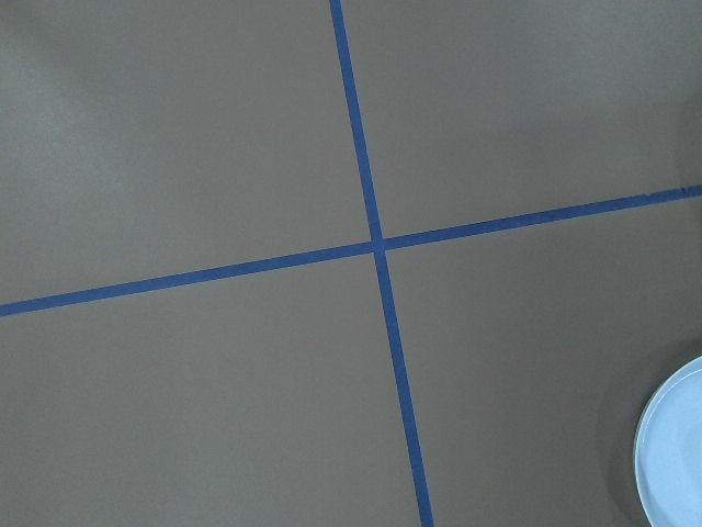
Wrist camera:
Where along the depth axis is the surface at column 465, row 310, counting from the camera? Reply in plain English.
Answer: The depth is 43.2 centimetres.
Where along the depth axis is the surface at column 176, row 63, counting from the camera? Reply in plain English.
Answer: The depth is 45.3 centimetres.
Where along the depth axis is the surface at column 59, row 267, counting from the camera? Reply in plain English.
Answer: The depth is 44.2 centimetres.
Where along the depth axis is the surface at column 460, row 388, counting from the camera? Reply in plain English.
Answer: The depth is 42.6 centimetres.
